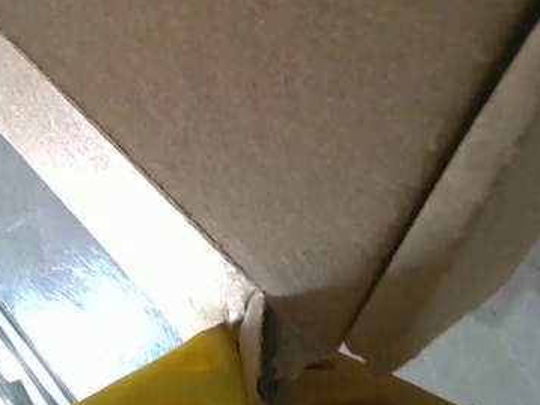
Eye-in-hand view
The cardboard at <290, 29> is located 5.8 centimeters from the end effector's fingertips.
